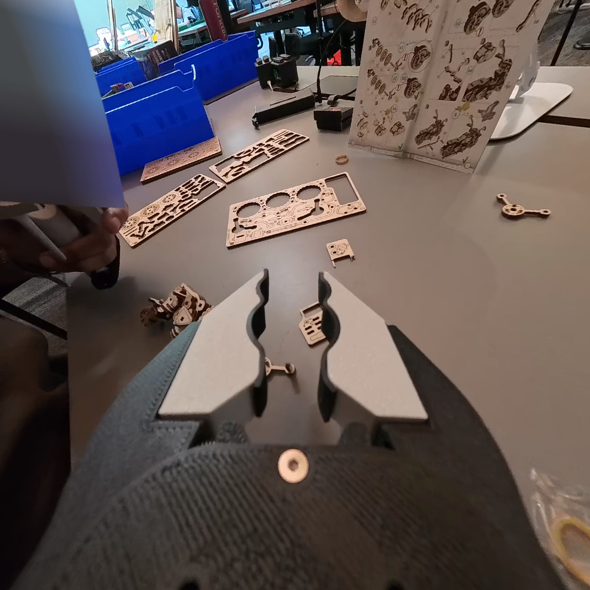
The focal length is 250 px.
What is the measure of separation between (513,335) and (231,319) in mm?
181

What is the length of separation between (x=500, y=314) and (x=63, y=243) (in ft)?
1.224

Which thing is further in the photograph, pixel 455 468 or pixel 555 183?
pixel 555 183

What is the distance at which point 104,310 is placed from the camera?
0.902 ft

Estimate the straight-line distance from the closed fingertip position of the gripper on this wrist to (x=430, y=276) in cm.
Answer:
12.3

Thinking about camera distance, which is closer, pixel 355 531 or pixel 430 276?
pixel 355 531

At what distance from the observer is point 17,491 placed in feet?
0.567

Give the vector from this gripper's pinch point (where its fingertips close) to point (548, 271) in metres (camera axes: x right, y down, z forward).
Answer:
(0.188, -0.003, 0.031)

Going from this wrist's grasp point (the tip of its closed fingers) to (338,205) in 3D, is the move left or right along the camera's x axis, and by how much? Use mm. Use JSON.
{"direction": "right", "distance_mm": 50}

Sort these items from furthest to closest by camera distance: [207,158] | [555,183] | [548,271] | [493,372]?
[207,158] → [555,183] → [548,271] → [493,372]

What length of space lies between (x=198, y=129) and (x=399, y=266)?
521 millimetres

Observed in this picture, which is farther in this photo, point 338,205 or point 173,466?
point 338,205

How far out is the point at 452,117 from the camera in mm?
267

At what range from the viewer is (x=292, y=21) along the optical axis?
2011mm

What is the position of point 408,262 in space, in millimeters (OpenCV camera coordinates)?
(100, -28, 218)

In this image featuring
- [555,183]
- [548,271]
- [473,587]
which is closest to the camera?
[473,587]

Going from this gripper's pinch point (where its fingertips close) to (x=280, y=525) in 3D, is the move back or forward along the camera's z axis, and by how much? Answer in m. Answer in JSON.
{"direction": "back", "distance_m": 0.110}

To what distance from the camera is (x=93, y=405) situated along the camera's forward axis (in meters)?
0.205

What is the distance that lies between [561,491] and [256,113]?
25.77 inches

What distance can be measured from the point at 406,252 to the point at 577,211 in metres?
0.142

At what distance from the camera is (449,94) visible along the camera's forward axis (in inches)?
10.31

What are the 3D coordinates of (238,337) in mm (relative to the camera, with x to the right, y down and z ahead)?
(-20, 15, 86)

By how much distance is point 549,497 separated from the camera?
4.56 inches

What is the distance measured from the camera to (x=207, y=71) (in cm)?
74.7

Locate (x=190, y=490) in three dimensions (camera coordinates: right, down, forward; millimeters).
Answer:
(-19, 37, 46)

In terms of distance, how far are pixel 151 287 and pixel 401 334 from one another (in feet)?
0.915

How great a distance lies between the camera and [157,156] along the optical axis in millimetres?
527
